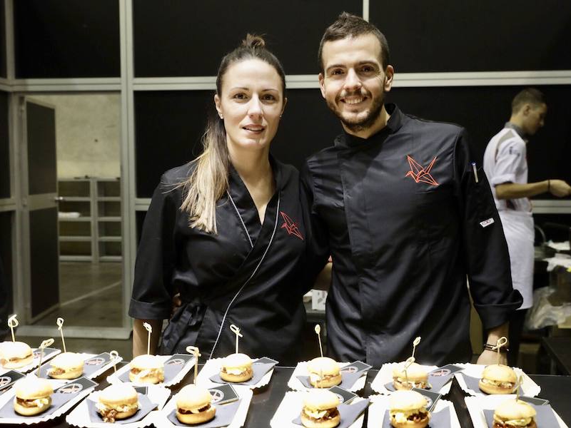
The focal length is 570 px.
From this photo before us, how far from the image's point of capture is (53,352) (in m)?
1.69

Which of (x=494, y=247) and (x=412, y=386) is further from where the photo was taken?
(x=494, y=247)

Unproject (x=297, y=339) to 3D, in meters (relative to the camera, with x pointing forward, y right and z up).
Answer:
(1.83, 0.04, -0.41)

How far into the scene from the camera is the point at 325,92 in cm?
181

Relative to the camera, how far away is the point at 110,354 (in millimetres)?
1556

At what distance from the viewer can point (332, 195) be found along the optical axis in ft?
6.23

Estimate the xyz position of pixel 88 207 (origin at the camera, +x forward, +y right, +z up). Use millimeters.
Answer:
(9695, -3353, 115)

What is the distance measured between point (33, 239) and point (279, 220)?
4.03 m

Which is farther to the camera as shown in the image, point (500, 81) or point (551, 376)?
point (500, 81)

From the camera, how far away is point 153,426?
1291 mm

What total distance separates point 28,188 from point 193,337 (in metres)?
3.81

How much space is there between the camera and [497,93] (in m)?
4.09

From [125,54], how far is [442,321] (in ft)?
11.4

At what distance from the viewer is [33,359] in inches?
63.8

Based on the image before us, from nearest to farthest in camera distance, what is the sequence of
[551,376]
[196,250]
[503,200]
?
[551,376] < [196,250] < [503,200]

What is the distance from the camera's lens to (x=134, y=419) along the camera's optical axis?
4.18 feet

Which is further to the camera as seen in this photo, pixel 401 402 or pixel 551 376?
pixel 551 376

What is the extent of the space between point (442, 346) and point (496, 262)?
0.31 m

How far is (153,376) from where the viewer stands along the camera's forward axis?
1474mm

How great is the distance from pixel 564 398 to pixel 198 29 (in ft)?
12.1

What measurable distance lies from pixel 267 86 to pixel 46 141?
4.33m

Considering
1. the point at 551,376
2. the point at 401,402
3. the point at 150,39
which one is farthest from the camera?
the point at 150,39

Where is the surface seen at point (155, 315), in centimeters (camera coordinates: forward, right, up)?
(182, -41, -33)
